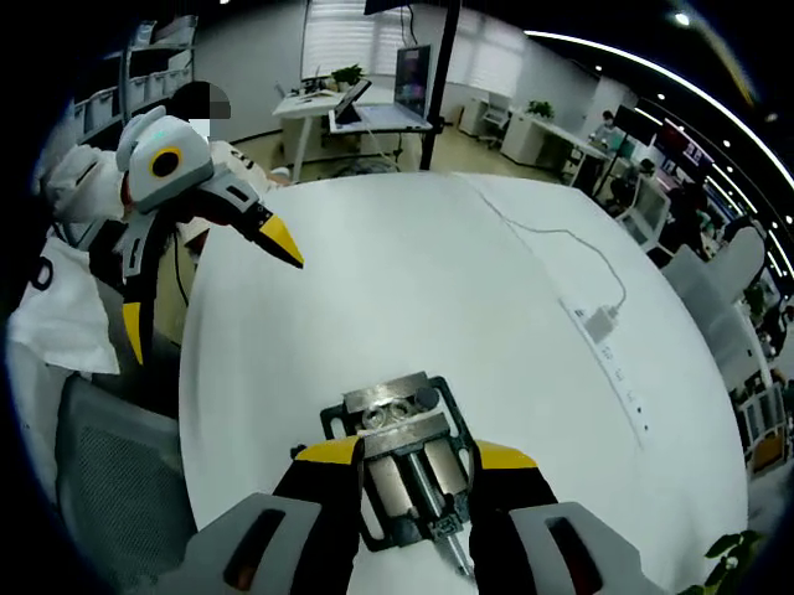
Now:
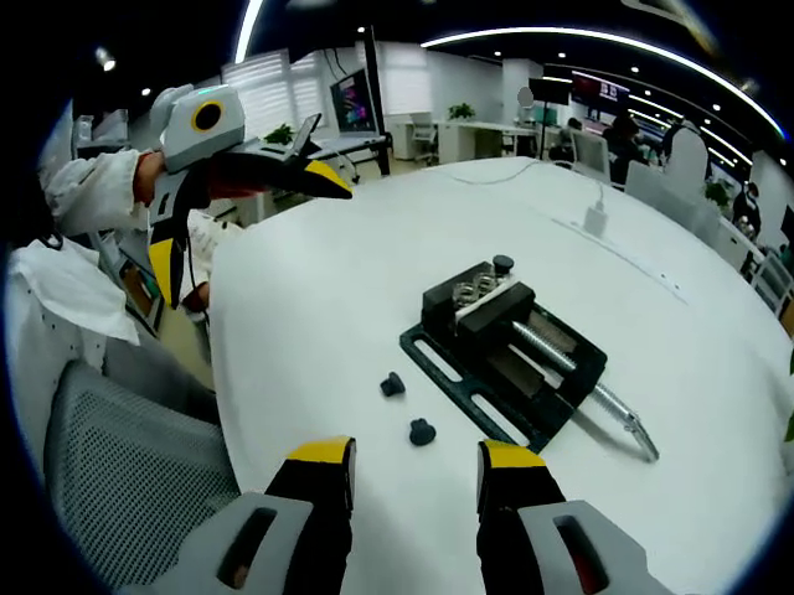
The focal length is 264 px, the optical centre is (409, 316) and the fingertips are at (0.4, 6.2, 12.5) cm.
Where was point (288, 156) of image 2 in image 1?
[249, 206]
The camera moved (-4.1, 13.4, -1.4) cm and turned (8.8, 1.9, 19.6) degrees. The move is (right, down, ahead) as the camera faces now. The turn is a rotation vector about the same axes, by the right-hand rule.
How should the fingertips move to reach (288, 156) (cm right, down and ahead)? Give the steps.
Match in image 1: (249, 206)
Lens distortion: too large to triangulate
Estimated depth ≈ 18.0 cm
Right of the camera ≈ -10.5 cm
Down from the camera ≈ -13.8 cm
Offset = (right, down, depth) - fingertips = (-10.5, -13.8, 18.0) - (0.4, 6.2, 12.5) = (-10.9, -20.0, 5.5) cm
Is that point where the fingertips would close? no
